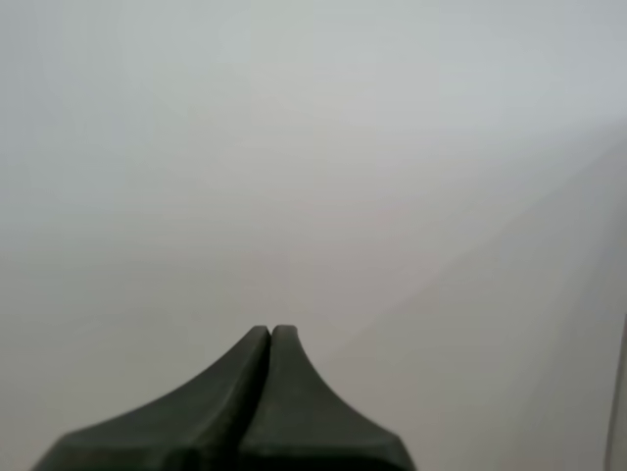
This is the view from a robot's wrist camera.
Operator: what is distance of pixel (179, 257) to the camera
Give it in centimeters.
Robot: 46.7 centimeters.
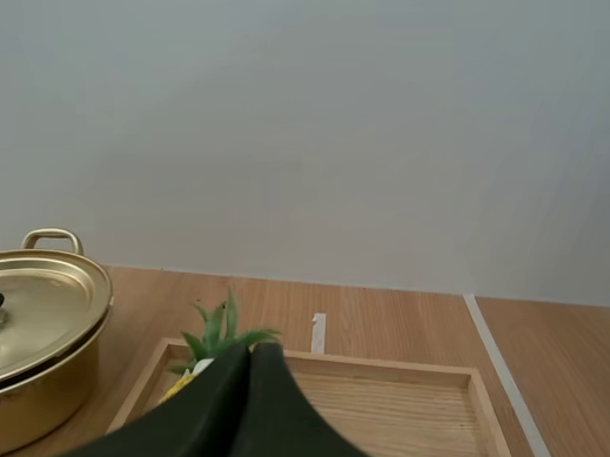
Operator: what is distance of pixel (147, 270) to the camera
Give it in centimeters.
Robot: 52.9 centimeters.
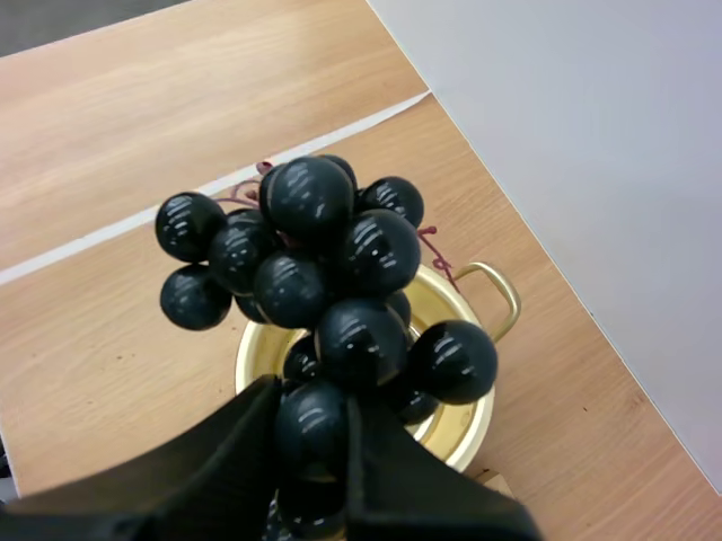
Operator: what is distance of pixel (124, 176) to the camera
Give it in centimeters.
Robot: 39.8 centimeters.
